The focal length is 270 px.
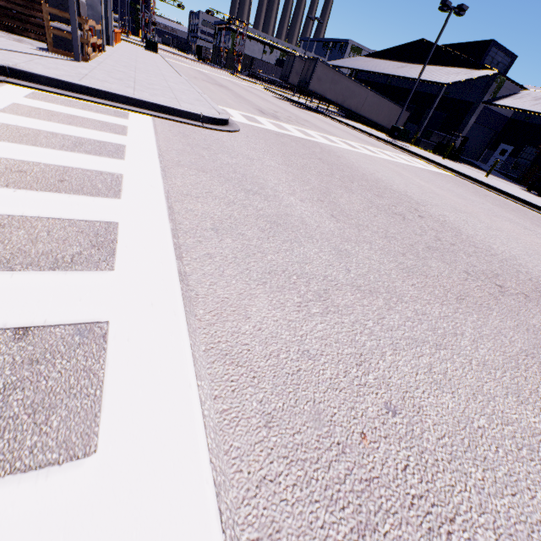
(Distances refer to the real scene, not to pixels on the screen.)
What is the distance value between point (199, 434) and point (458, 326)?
3006 millimetres

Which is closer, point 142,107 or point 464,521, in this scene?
point 464,521

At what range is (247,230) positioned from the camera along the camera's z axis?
3.54 m

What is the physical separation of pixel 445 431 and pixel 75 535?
2198 millimetres

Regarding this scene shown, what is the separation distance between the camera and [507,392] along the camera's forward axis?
243 cm

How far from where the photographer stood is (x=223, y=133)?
7895 millimetres

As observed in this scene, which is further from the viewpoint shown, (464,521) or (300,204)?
(300,204)

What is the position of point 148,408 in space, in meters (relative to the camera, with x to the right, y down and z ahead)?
(-0.69, 0.78, 1.52)

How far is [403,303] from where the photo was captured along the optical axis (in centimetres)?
317

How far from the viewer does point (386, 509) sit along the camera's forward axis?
4.75ft

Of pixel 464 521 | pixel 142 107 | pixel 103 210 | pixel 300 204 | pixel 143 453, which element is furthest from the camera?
pixel 142 107

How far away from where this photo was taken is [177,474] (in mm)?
1321

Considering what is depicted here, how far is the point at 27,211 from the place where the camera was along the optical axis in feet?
8.55

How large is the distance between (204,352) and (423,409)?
5.55 feet

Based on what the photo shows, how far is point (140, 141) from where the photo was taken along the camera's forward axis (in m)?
5.25

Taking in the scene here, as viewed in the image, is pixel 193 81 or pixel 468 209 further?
pixel 193 81

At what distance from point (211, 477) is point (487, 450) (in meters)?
1.91

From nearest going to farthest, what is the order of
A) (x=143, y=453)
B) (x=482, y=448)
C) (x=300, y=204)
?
1. (x=143, y=453)
2. (x=482, y=448)
3. (x=300, y=204)

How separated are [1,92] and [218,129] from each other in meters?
4.64

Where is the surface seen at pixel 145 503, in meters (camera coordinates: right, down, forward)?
(-0.56, 1.04, 1.21)

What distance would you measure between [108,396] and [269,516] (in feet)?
3.40

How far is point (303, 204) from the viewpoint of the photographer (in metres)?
4.92

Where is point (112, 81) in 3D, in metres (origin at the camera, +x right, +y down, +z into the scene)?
(-4.81, -5.73, 8.21)
